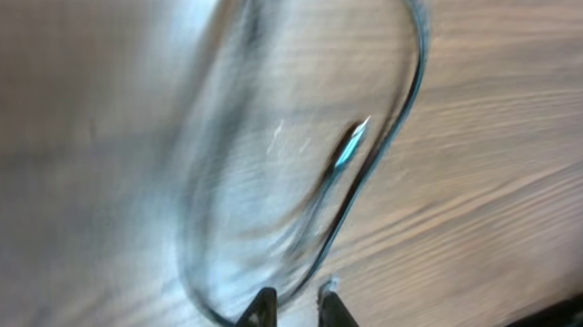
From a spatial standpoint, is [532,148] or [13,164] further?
[532,148]

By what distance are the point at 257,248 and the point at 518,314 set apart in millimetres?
342

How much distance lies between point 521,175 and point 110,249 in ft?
0.962

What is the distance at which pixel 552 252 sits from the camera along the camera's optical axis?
13.88 inches

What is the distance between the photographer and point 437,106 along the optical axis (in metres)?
0.222

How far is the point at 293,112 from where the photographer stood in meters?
0.192

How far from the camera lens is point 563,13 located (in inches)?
8.76

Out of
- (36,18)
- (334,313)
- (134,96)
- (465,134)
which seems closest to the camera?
(334,313)

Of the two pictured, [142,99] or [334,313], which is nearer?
[334,313]

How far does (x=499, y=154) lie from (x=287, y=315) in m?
0.195

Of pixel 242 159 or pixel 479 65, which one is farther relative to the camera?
pixel 479 65

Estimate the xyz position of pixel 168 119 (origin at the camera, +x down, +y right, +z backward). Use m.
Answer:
(-0.020, -0.057, -0.172)

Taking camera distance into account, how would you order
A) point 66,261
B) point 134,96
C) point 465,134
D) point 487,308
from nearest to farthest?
point 134,96 → point 66,261 → point 465,134 → point 487,308

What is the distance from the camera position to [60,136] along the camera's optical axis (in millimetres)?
160

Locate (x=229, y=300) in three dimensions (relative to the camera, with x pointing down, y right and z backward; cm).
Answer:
(9.0, -4.0, -23.5)

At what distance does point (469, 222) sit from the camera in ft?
0.933

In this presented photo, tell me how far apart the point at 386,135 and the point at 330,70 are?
0.058 meters

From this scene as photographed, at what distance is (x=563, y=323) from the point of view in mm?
387

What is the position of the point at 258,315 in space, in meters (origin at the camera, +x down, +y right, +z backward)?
(0.031, -0.007, -0.074)

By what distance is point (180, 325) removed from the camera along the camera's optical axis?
231mm

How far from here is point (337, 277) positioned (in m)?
0.260

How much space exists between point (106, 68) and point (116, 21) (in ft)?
0.064

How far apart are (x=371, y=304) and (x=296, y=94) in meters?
0.191
